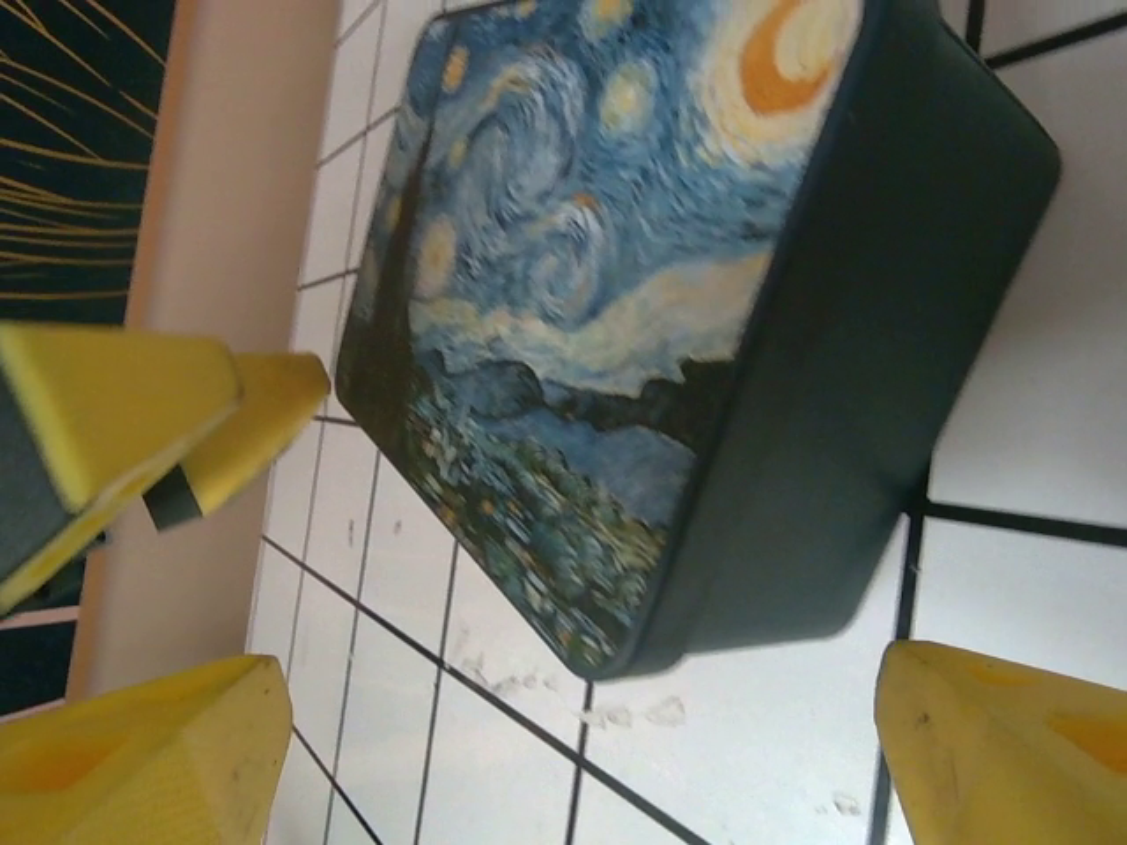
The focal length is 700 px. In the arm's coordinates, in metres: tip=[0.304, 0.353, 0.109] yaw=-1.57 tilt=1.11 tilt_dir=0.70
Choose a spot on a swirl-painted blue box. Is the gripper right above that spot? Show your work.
Swirl-painted blue box: pixel (694, 250)
Spot straight below the gripper: (927, 662)
Offset right in the image ~ 0.011 m (measured in the arm's xy plane; from this camera angle, the point appears left of the landing spot)
Offset up in the image ~ 0.067 m
Image right, in the arm's axes = (cos(yaw), sin(yaw)) = (cos(-1.57), sin(-1.57)) = (0.001, -1.000)
Image up, in the arm's axes = (-sin(yaw), cos(yaw)) = (1.000, 0.001)
Move = offset right * image right + offset up * image up = 0.011 * (0.001, -1.000) + 0.067 * (1.000, 0.001) = (0.067, -0.011) m
New position = tip + move = (0.304, 0.353) + (0.067, -0.011) = (0.371, 0.342) m
Length of the move = sqrt(0.067**2 + (-0.011)**2) = 0.068 m
Lined up (within 0.02 m)? 0.068 >= 0.02, so no
